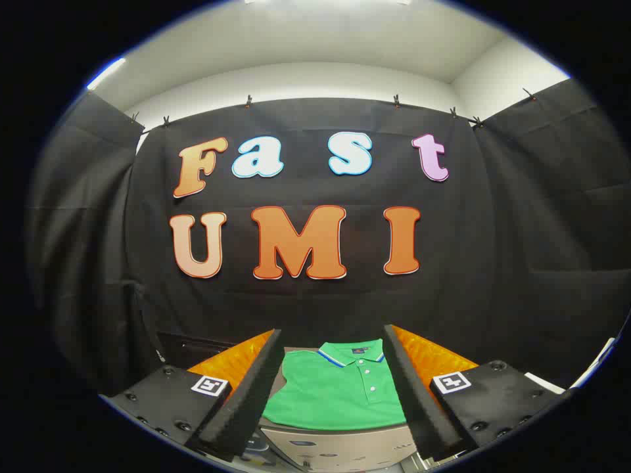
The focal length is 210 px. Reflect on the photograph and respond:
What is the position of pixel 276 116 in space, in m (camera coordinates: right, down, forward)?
(-0.203, -0.661, 0.851)

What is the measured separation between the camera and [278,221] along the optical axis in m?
0.811

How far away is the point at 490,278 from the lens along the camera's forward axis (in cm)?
78.3

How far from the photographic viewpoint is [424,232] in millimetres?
813

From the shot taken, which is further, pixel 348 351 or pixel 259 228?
pixel 259 228

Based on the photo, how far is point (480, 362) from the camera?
0.710m

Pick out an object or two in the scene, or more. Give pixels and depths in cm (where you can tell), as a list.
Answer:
- black cloth wall [498, 230]: 77.9 cm
- green polo shirt [334, 393]: 28.4 cm
- pale ceiling [328, 39]

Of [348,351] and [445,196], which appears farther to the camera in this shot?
[445,196]

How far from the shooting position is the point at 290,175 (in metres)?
0.828

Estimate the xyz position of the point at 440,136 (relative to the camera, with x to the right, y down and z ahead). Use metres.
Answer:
(0.641, -0.613, 0.848)

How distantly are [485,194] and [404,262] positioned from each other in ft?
2.092

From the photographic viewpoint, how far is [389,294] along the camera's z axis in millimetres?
805

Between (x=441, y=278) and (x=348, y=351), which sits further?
(x=441, y=278)

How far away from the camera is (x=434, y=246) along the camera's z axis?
810mm

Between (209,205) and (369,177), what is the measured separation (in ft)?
2.262

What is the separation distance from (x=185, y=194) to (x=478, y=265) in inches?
56.24

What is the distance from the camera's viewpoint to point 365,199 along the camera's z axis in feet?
2.684

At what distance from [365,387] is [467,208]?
3.150ft
